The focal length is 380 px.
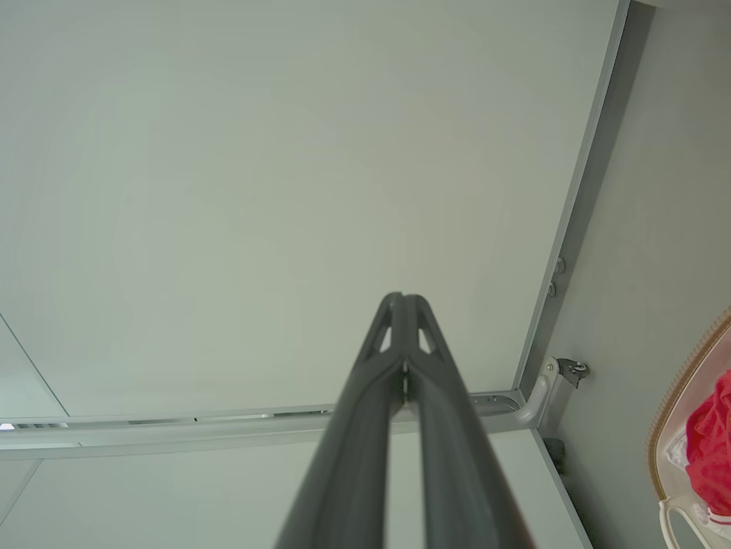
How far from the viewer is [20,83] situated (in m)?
0.59

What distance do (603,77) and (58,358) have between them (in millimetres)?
1255

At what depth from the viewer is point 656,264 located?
0.58 metres

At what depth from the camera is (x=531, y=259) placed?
77.8 cm

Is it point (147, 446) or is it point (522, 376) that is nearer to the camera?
point (147, 446)

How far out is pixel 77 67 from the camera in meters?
0.58

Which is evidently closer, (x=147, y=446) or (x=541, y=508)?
(x=541, y=508)

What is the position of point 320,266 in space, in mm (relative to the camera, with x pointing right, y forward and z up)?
(-90, 778, 16)

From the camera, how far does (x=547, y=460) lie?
806 millimetres

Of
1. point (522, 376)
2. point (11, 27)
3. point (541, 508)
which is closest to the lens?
point (11, 27)

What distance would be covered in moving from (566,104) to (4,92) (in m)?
0.92

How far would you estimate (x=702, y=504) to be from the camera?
37.9 centimetres

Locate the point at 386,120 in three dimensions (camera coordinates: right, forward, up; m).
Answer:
(0.036, 0.630, 0.259)

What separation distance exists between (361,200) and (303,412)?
1.935ft

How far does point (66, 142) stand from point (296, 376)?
64.6 cm

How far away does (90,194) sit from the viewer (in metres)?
0.69

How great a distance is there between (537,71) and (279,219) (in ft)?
1.70

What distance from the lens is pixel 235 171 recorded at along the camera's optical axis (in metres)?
0.67

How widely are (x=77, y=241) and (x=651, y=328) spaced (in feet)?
3.44

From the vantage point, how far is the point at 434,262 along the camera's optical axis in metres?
0.78

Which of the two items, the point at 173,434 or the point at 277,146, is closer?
the point at 277,146

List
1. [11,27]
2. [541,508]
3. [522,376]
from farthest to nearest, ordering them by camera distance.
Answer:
[522,376]
[541,508]
[11,27]

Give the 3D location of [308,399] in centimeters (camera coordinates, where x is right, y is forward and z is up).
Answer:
(-14.7, 98.3, -32.3)
